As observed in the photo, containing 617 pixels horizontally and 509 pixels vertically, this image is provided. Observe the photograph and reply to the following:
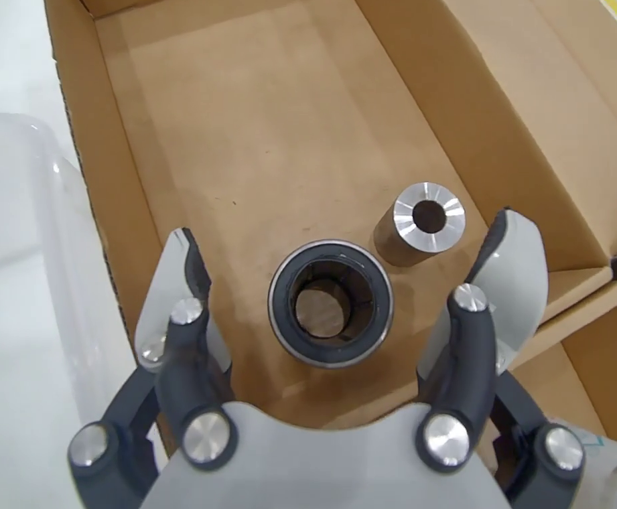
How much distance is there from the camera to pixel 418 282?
0.666ft

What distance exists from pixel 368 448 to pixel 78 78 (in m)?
0.222

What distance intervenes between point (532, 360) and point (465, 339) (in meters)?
0.167

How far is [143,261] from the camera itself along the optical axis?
0.169 metres

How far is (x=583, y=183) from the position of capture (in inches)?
5.89

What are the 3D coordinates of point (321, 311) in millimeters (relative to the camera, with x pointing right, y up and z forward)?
(6, -34, 196)

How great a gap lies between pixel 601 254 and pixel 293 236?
0.556ft

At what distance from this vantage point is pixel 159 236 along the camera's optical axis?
0.205 meters

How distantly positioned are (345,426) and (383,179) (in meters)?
0.150

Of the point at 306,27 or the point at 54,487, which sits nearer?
the point at 54,487

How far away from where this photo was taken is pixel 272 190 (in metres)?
0.212

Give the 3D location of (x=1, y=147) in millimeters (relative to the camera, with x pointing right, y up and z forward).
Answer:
(-212, 73, 220)

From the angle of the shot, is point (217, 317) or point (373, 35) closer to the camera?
point (217, 317)

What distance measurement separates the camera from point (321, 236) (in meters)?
0.207

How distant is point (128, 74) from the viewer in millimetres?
225

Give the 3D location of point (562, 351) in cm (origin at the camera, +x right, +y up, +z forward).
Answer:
(16.5, -6.5, 19.6)

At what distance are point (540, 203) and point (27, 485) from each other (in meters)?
0.324

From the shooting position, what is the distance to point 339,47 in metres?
0.233

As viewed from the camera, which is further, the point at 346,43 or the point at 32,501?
the point at 346,43

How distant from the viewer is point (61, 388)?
196 millimetres

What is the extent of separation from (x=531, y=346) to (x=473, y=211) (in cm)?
10.6
